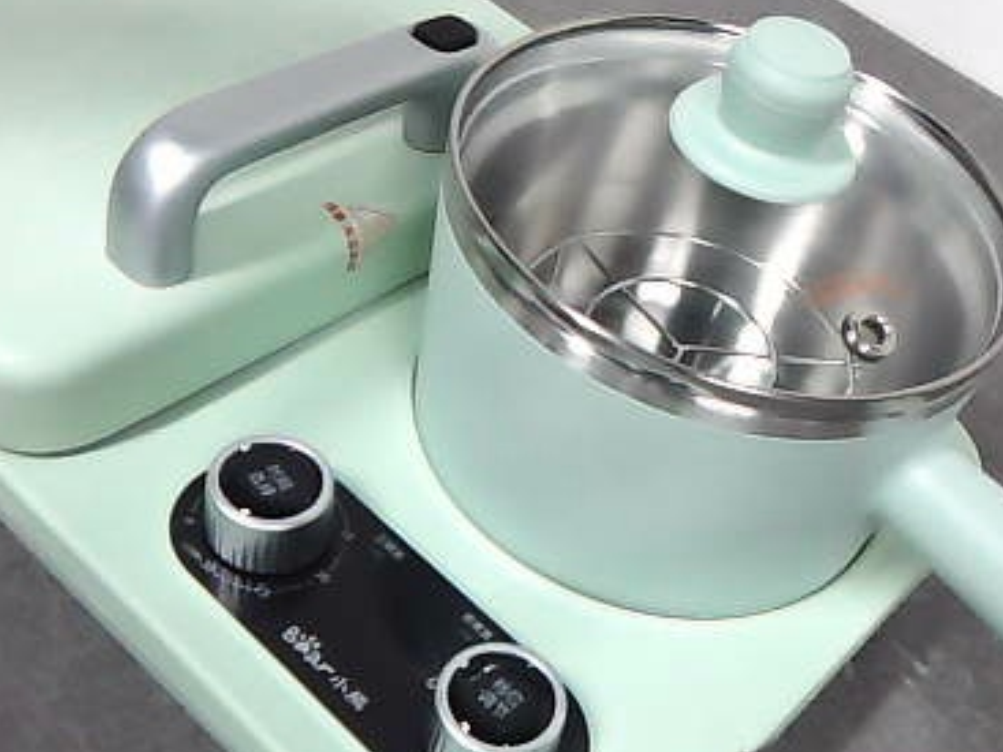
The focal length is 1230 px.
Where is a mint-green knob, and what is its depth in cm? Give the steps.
Position in the image: (761, 124)
Edge pixels: (762, 20), (762, 200)
Size in the image = 200 - 20 = 180 px
Real size ≈ 4.4 cm
Distance from the camera = focal length · real size / size in the image = 1230 · 4.4 / 180 = 30.1 cm
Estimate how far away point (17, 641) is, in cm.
36.2
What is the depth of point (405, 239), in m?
0.39
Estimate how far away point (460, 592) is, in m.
0.34
